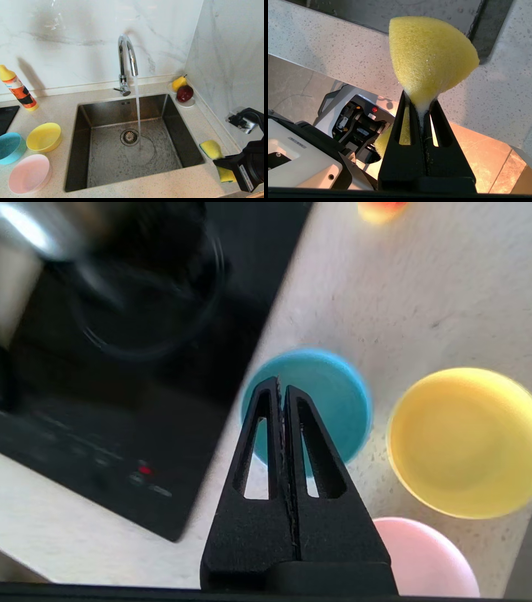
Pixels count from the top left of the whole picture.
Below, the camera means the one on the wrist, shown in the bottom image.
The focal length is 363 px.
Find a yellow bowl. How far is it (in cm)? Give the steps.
Pixel: (470, 440)
Opposite edges: (457, 518), (484, 369)
Apparent size = √((484 − 457)² + (518 − 369)²) = 151 px
Physical size ≈ 12.3 cm
Distance from the camera = focal length × physical size ÷ apparent size = 363 × 12.3 ÷ 151 = 29.6 cm
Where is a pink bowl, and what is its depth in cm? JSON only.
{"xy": [428, 558], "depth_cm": 30.7}
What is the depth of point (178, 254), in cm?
38.4
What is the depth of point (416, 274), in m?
0.350
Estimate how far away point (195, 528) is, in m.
0.364
